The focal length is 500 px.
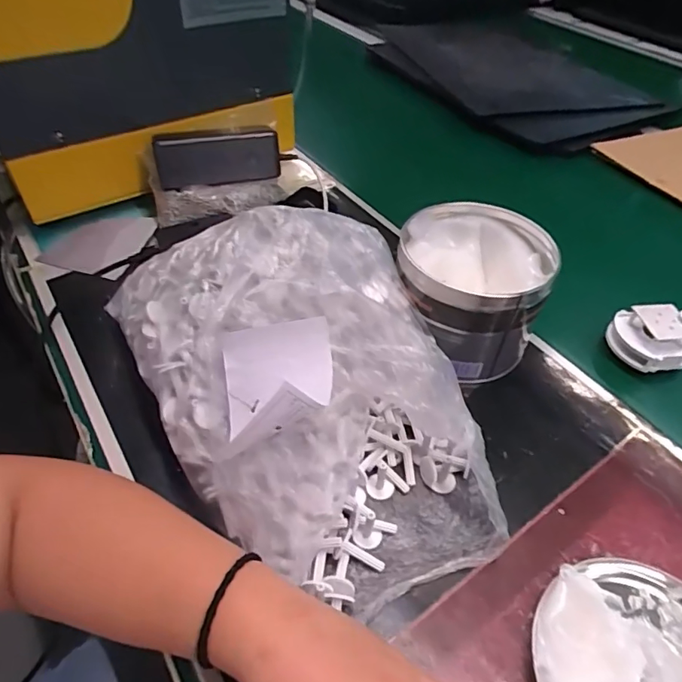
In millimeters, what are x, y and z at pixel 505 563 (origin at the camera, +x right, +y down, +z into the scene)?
(109, 147, 330)

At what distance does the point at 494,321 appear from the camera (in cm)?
38.6

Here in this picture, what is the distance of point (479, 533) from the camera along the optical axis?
0.341 meters

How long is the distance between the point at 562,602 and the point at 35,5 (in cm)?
50.9

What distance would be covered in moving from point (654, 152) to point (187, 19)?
69.0cm

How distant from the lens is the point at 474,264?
0.451 meters

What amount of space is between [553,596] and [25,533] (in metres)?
0.308

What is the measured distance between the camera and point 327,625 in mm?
254

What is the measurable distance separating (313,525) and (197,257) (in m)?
0.211

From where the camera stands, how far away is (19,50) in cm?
41.0

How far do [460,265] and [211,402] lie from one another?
24.9cm

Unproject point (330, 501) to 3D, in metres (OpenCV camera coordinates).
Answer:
(-0.007, 0.104, 0.323)

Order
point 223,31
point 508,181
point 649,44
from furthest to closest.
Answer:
point 649,44
point 508,181
point 223,31

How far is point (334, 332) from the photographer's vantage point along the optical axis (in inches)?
14.81

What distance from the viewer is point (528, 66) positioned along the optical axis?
0.963 m

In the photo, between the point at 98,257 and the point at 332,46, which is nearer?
the point at 98,257

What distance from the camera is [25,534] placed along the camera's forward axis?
27.3 cm

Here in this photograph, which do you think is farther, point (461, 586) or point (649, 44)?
point (649, 44)

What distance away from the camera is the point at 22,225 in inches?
22.16

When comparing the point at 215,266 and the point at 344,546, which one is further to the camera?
the point at 215,266

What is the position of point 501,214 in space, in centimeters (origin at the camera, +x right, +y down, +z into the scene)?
(14.2, -11.2, 44.1)

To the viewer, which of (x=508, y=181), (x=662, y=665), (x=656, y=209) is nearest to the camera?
(x=662, y=665)
